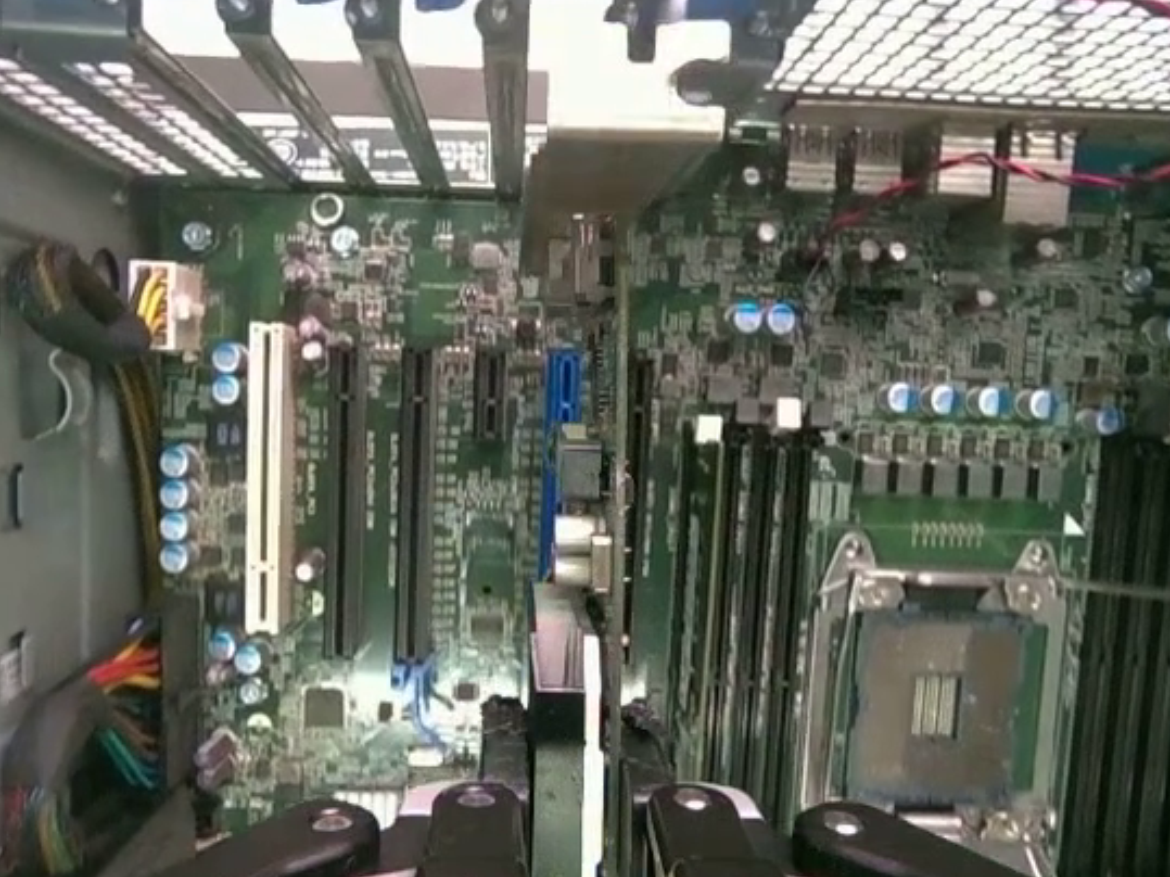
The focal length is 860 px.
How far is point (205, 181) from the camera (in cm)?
23.4
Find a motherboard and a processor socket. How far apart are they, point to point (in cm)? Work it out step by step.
Motherboard: at (463, 478), depth ~ 24.8 cm
Processor socket: at (936, 706), depth ~ 25.6 cm
Difference in the image plane ~ 15.8 cm
Depth difference = 25.6 - 24.8 = 0.8 cm
Straight-line distance = sqrt(difference in the image plane**2 + depth difference**2) = sqrt(15.8**2 + 0.8**2) = 15.8 cm
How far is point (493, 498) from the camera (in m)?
0.249
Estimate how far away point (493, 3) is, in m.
0.134
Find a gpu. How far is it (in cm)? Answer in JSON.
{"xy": [565, 802], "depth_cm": 12.7}
